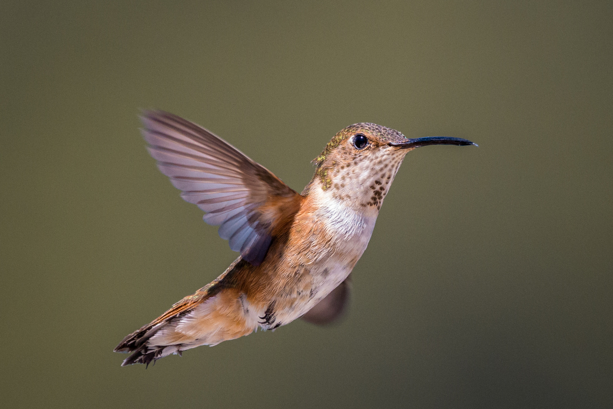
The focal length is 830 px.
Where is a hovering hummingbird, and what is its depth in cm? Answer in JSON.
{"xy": [269, 231], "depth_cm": 16.1}
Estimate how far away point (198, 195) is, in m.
0.149
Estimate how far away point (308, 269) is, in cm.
15.7
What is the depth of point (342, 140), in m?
0.160
